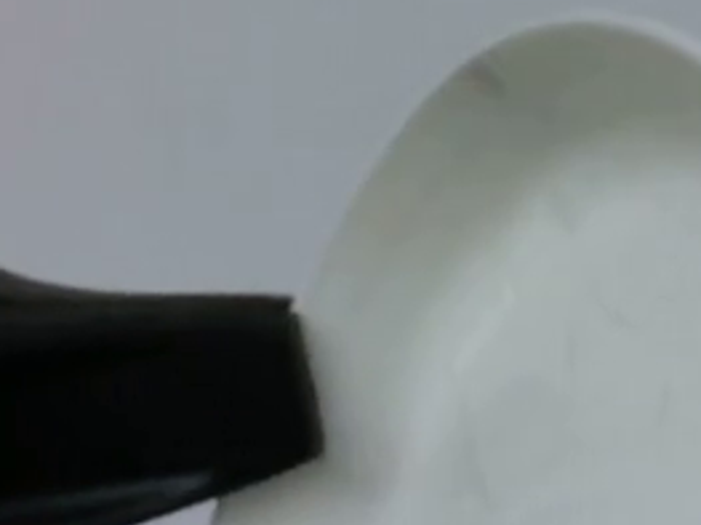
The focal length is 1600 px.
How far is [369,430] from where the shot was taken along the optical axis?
231 mm

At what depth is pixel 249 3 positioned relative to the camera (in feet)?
1.998

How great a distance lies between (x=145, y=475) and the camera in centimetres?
20.4

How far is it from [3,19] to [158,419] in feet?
1.607

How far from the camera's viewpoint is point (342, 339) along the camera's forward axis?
220 millimetres

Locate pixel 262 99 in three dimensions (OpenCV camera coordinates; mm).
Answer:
(-34, -62, 620)

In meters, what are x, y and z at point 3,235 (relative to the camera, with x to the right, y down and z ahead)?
(-0.148, -0.011, 0.697)

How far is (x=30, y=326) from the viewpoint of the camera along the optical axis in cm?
19.8

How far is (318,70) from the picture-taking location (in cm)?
60.4

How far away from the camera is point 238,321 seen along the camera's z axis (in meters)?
0.204

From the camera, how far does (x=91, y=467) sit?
0.202 metres

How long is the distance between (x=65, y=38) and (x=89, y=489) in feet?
1.551

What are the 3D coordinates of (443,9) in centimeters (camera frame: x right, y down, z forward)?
(3.3, -9.0, 57.3)

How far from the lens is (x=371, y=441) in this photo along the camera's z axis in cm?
23.2
